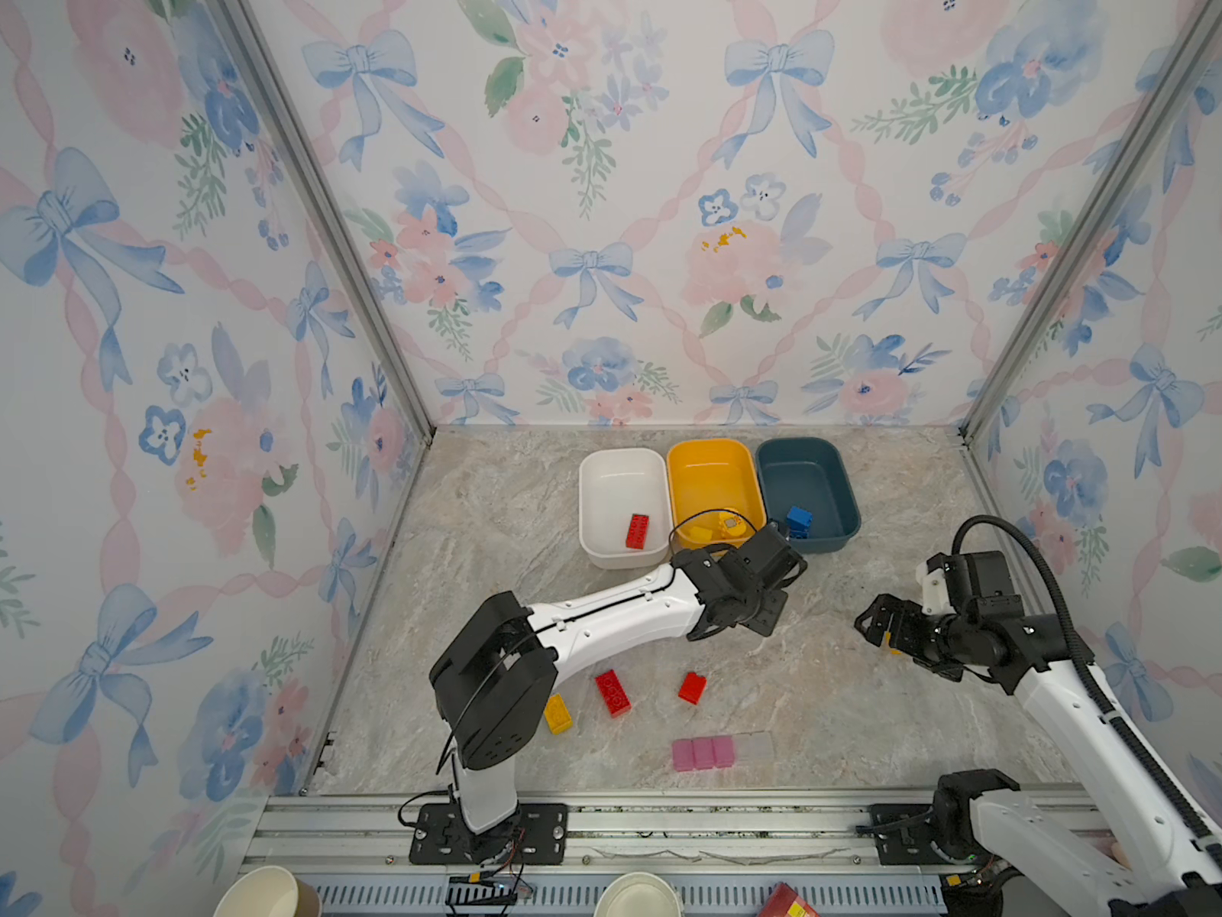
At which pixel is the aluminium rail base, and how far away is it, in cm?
(854, 838), 76.7 cm
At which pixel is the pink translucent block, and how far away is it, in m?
(755, 748), 0.823 m
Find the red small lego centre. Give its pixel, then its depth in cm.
(693, 685), 88.1 cm
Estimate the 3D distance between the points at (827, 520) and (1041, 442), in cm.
41.4
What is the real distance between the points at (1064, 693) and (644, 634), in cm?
37.9
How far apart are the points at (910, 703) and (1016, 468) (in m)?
0.541
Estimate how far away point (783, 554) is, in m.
0.652
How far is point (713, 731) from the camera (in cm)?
84.3
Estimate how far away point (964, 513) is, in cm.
109.7
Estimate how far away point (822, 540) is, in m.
1.035
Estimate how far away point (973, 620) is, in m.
0.642
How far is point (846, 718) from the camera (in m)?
0.857
